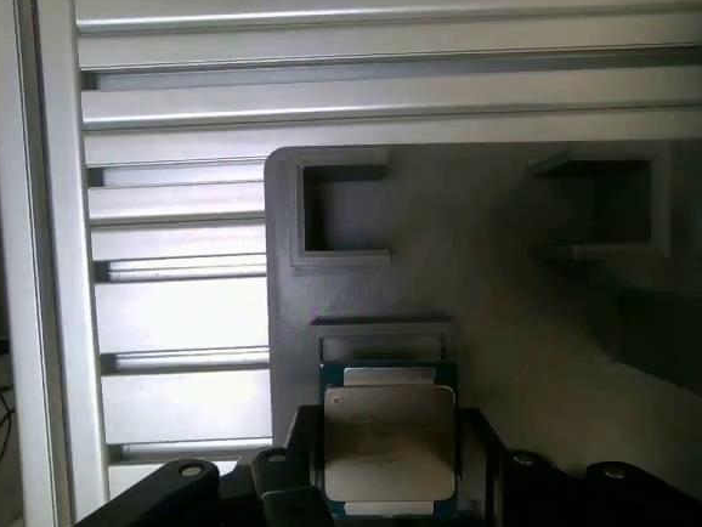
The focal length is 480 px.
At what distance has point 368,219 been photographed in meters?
0.190

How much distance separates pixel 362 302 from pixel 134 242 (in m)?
0.097

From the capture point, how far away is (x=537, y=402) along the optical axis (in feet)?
0.632

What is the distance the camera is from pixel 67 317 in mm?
197

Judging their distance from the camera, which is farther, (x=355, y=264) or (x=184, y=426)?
(x=184, y=426)

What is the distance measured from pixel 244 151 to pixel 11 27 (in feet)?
0.341

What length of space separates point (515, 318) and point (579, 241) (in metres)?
0.040

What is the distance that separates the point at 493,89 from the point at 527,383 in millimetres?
120

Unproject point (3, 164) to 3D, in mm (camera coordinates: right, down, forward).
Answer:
(-140, -40, 192)

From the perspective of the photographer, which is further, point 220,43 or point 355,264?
point 220,43

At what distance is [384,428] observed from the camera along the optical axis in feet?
0.453

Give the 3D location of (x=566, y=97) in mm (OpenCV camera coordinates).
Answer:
(88, -68, 194)

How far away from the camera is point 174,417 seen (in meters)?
0.199

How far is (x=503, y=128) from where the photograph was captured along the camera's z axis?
0.195 metres

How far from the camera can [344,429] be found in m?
0.139

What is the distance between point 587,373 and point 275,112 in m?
0.165

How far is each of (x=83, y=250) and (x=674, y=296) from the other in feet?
0.735

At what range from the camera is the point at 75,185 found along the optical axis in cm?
19.5

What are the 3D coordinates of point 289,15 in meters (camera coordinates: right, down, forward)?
(-0.025, -0.100, 0.193)

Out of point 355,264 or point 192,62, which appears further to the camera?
point 192,62

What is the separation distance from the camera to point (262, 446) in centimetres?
19.8
